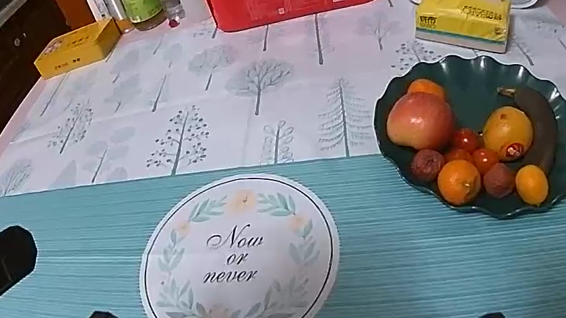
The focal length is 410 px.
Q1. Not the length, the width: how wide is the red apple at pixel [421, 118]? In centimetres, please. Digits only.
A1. 6.5

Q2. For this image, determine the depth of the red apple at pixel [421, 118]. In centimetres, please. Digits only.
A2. 37.9

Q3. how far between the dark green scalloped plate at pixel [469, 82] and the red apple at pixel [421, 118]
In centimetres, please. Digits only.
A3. 14.8

